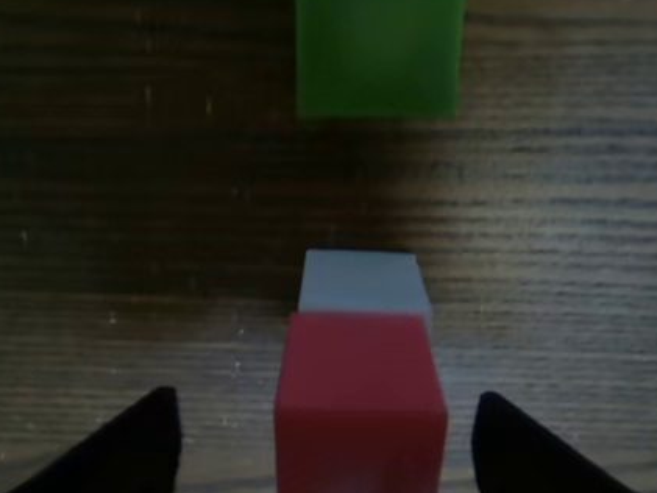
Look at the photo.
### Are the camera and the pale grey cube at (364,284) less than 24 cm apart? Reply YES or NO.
YES

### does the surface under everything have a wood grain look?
yes, it does

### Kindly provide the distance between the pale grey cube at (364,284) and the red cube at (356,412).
Approximately 3.7 cm

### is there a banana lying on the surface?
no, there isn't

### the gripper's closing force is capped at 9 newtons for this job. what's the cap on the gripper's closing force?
the closing force is capped at 9 newtons.

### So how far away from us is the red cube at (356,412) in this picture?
Approximately 7.3 cm

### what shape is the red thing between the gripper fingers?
a cube or block

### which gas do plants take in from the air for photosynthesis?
carbon dioxide

